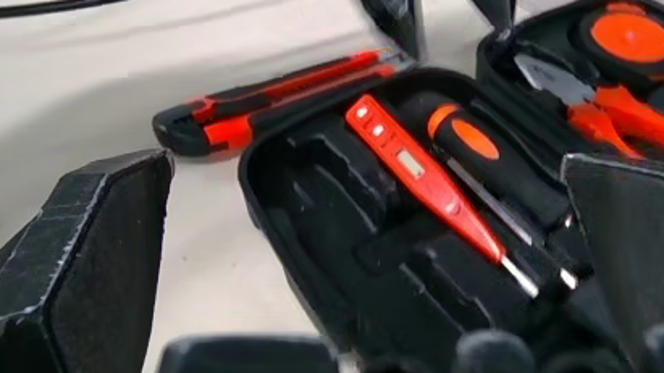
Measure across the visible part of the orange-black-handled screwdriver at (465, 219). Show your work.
Physical span ~ 12.2 cm
Opposite edges: (353, 104), (536, 293)
Apparent span = sqrt((536 - 353)**2 + (293 - 104)**2) = 263 px
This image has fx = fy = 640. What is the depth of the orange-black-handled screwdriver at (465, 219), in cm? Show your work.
Distance = focal length * physical span / apparent span = 640 * 12.2 / 263 = 29.7 cm
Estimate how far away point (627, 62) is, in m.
0.341
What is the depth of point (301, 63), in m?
0.378
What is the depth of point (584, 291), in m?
0.246
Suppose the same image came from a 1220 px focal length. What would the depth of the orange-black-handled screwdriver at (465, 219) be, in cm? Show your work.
Distance = focal length * physical span / apparent span = 1220 * 12.2 / 263 = 56.6 cm
